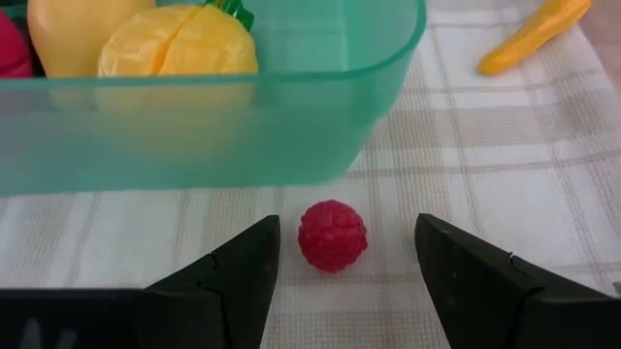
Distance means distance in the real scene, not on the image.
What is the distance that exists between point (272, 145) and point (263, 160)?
0.035ft

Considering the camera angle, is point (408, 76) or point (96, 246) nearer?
point (96, 246)

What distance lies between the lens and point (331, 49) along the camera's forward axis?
0.492ft

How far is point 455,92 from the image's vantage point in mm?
139

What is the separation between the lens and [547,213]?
113 millimetres

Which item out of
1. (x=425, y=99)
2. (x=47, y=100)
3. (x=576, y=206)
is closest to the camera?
(x=47, y=100)

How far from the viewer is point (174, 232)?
0.368 ft

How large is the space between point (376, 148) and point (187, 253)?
0.265 feet

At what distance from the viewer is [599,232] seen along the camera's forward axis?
0.109m

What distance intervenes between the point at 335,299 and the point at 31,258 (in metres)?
0.106

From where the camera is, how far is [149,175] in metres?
0.108

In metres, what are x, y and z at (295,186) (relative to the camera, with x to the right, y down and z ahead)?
(-0.007, 0.003, 0.119)

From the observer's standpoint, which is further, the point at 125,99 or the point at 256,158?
the point at 256,158

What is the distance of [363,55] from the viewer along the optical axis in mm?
144

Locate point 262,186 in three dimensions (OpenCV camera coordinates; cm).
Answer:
(-1.9, 0.3, 11.9)

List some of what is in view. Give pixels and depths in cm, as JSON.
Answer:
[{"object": "red raspberry", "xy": [332, 236], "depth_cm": 9.7}]

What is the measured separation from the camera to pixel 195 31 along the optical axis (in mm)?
97

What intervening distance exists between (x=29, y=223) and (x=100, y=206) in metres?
0.025
